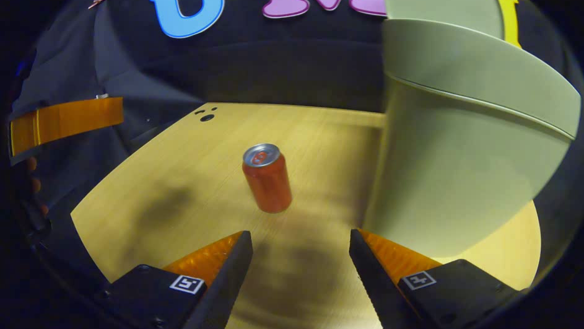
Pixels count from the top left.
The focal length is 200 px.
The red pop can located at [268, 178] has a depth from the camera of 266 millimeters.
The depth of the bin located at [458, 157] is 93 millimeters.
From where the picture was taken, the surface at [334, 194] is about 335 millimeters away.
Of the surface at [371, 189] and the surface at [443, 246], the more distant from the viewpoint is the surface at [371, 189].
The red pop can located at [268, 178] lies at a distance from the surface at [371, 189] of about 184 millimeters.
In the depth comparison of the surface at [461, 161] and the surface at [327, 238], the closer one is the surface at [461, 161].
Straight-line distance, the surface at [327, 238] to the bin located at [458, 157]: 223 millimeters.
